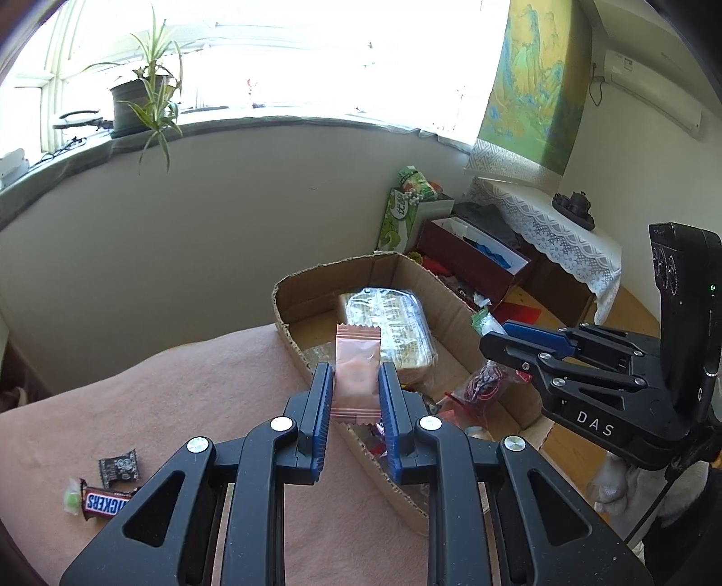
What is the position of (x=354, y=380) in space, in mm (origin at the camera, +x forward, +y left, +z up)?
(120, 1, -36)

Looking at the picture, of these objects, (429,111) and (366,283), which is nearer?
(366,283)

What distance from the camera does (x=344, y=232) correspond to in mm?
792

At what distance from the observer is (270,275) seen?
723 millimetres

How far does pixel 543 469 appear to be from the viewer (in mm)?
52

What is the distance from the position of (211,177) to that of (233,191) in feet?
0.21

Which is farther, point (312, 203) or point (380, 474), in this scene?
point (312, 203)

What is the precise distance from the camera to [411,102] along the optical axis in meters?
1.42

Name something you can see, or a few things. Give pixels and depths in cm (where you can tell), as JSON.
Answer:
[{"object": "green sweet", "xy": [71, 498]}, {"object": "pink snack packet", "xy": [358, 374], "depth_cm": 12.1}, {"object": "pink-covered table", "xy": [203, 397], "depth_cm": 21.5}, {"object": "open cardboard box", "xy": [316, 280], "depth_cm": 29.0}, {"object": "lace-covered table", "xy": [555, 230]}, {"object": "black packet", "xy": [118, 467]}]

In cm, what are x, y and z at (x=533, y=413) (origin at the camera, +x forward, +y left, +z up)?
(21.7, -17.6, -11.3)

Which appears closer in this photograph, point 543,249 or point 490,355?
point 490,355

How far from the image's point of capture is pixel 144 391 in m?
0.20

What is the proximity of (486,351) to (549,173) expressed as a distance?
6.137 feet

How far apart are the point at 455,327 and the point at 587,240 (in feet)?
2.78

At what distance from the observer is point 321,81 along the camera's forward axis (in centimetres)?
107.6

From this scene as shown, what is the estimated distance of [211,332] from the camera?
0.70 meters

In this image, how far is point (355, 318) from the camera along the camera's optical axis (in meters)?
0.27

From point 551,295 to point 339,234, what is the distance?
1085 mm
